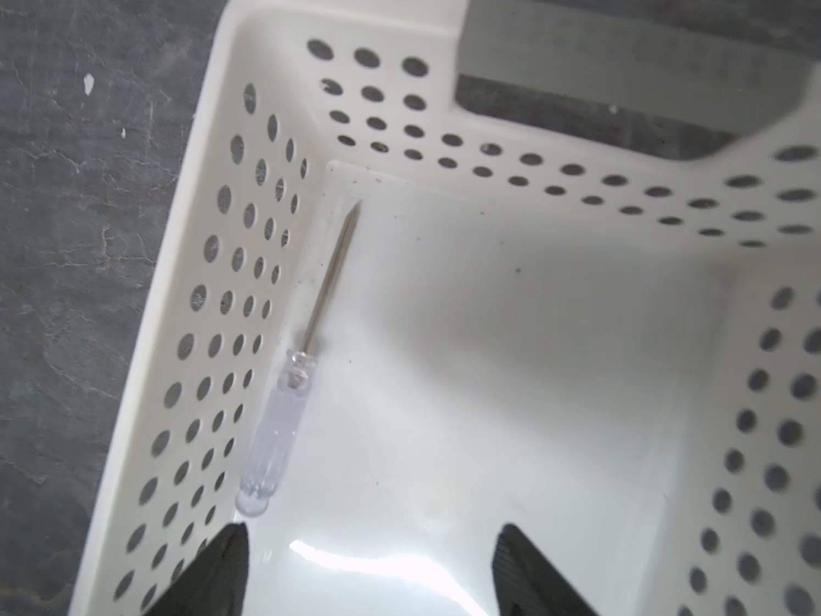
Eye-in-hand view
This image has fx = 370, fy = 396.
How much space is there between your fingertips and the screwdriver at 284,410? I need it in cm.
9.8
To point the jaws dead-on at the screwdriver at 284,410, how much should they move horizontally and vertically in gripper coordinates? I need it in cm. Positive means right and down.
[-5.0, 2.5]
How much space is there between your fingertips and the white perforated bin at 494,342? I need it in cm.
9.9
